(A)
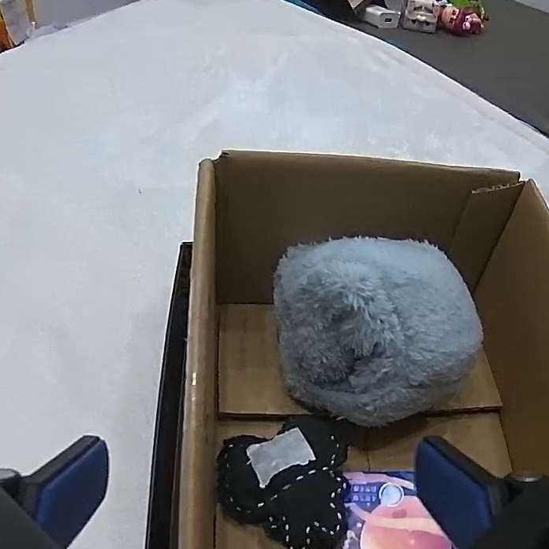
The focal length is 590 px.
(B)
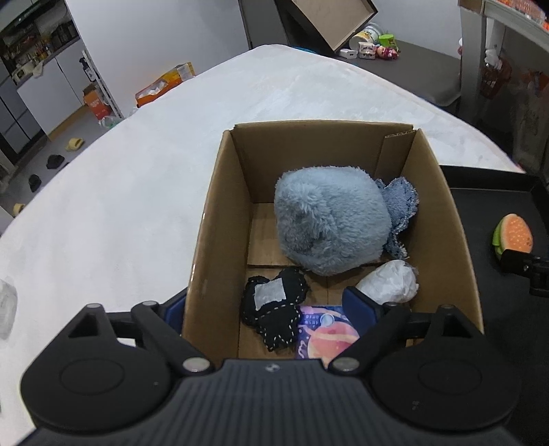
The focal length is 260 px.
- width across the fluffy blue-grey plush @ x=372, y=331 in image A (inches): 3
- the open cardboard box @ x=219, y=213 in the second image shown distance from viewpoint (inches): 6
